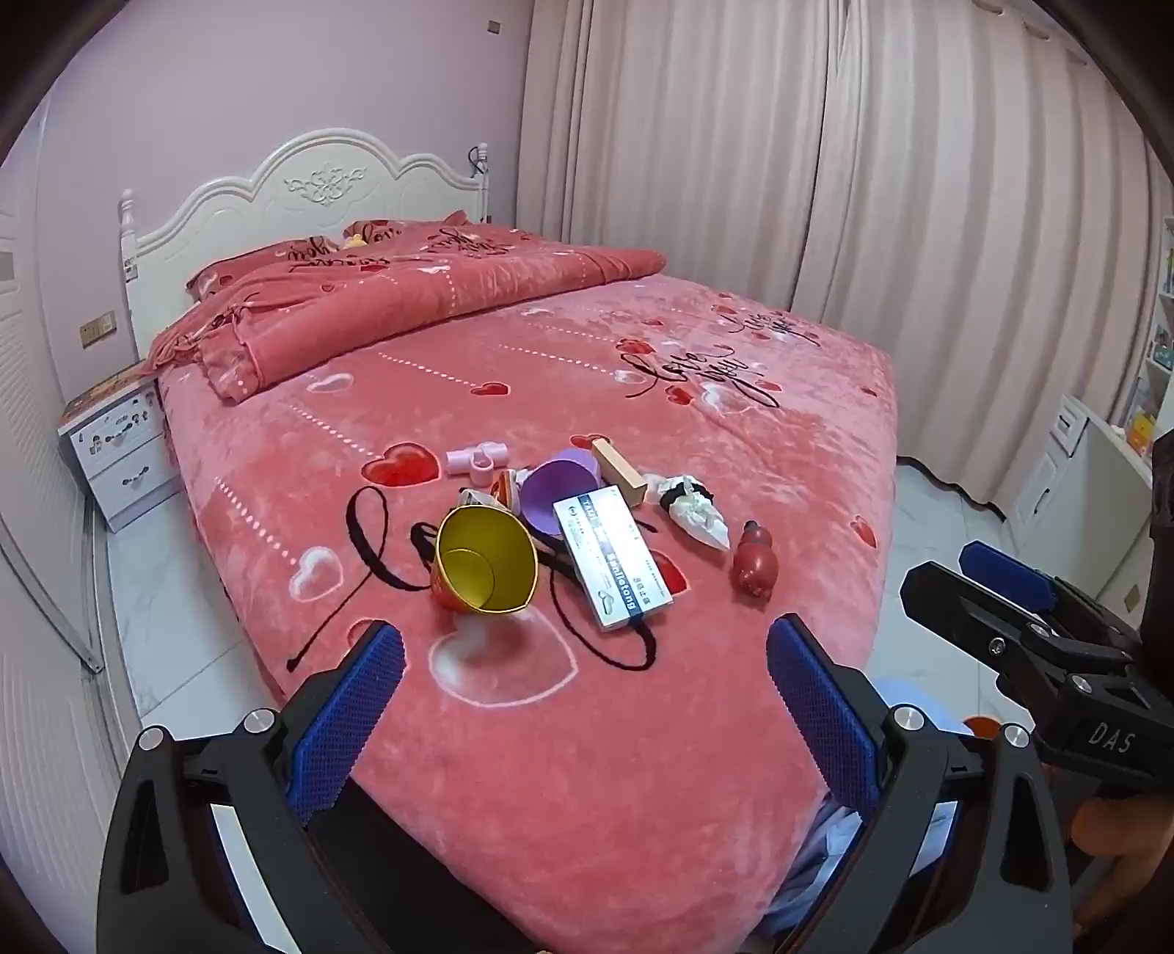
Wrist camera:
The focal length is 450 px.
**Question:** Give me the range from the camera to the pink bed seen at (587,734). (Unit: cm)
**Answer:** 26.2 centimeters

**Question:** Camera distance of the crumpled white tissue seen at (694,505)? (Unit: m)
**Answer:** 0.412 meters

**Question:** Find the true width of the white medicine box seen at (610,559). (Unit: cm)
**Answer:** 5.9 centimeters

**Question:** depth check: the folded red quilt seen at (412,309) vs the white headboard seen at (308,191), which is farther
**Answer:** the white headboard

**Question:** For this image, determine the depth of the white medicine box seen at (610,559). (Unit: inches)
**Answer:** 13.6 inches

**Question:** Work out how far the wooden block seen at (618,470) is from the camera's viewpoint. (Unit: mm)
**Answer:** 464 millimeters

